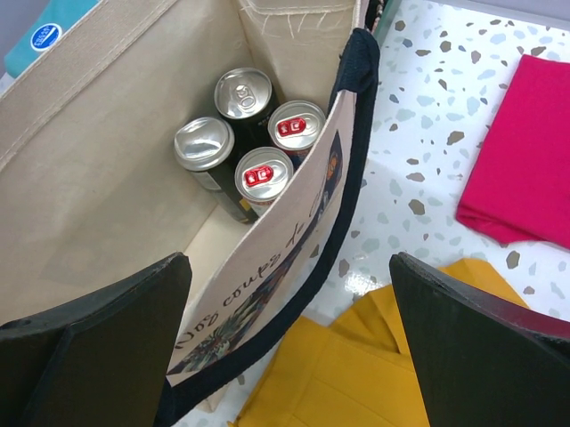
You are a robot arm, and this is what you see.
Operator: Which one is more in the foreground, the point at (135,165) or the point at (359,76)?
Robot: point at (359,76)
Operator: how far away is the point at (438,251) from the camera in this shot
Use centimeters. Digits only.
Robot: 38.5
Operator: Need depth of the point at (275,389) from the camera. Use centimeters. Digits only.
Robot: 32.4
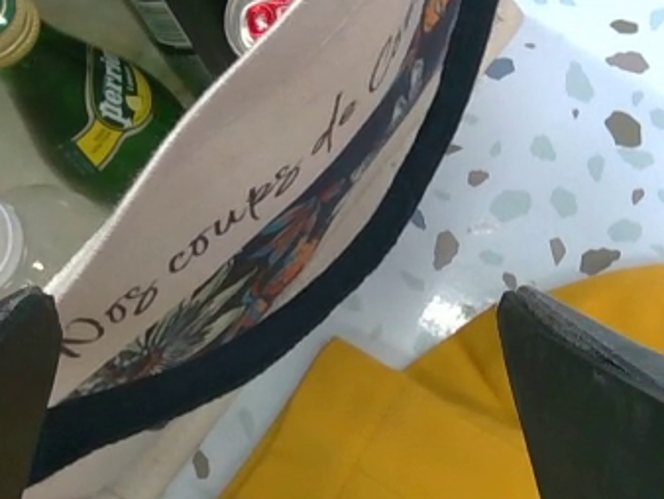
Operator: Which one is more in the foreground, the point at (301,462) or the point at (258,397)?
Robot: point at (301,462)
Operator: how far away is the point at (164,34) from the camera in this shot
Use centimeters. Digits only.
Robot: 31.9
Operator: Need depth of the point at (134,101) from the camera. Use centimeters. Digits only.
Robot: 31.7
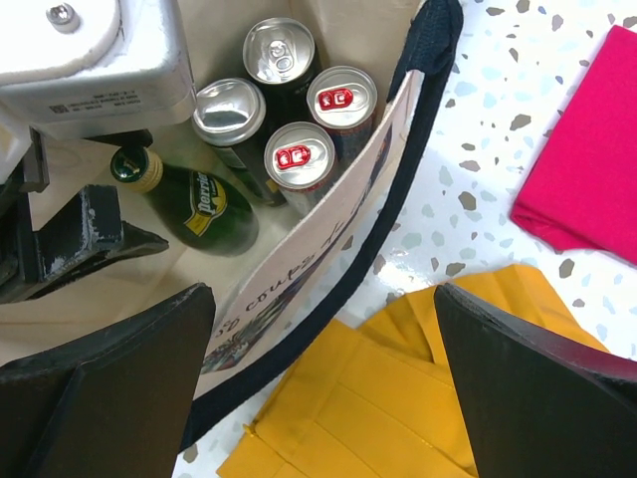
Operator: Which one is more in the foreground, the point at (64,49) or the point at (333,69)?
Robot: point at (64,49)
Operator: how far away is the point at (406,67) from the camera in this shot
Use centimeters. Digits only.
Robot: 15.7
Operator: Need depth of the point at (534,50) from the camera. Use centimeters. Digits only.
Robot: 41.7
